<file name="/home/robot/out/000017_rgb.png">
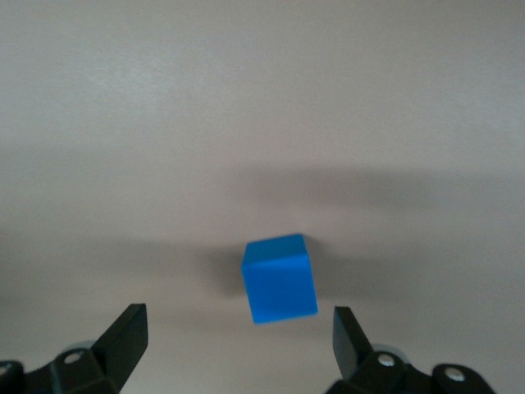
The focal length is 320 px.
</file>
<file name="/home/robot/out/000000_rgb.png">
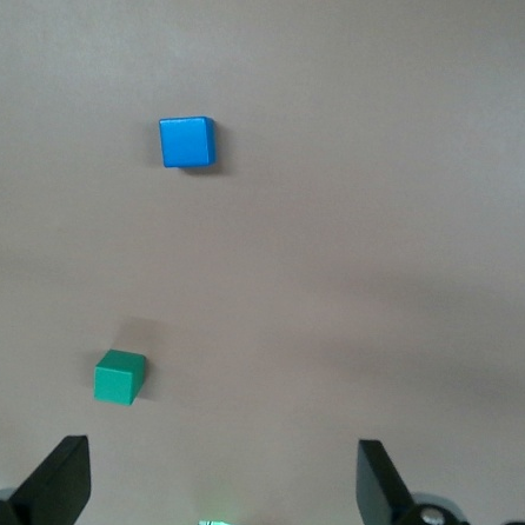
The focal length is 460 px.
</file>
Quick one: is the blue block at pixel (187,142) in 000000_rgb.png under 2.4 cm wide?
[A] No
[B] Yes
A
